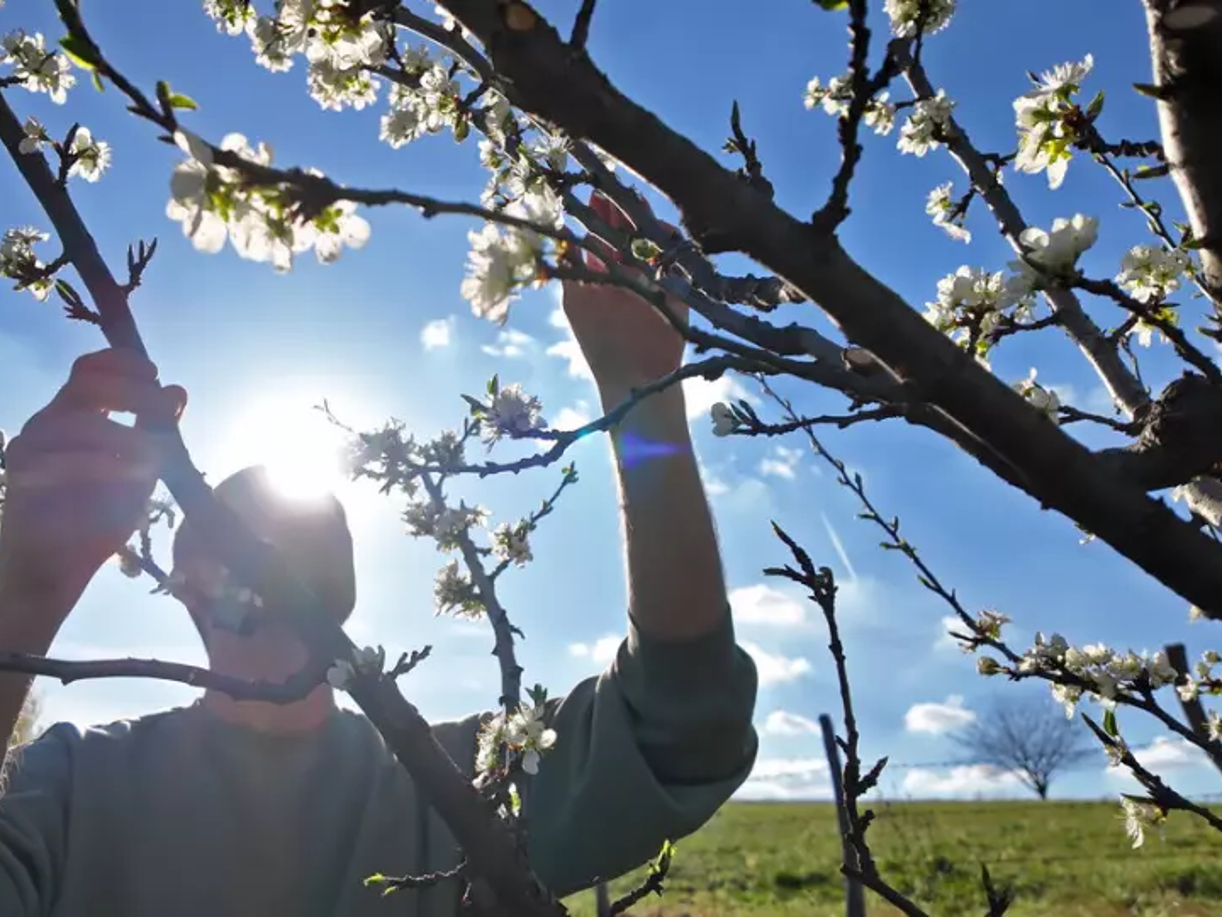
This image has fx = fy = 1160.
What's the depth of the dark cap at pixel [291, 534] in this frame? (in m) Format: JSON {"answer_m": 1.38}
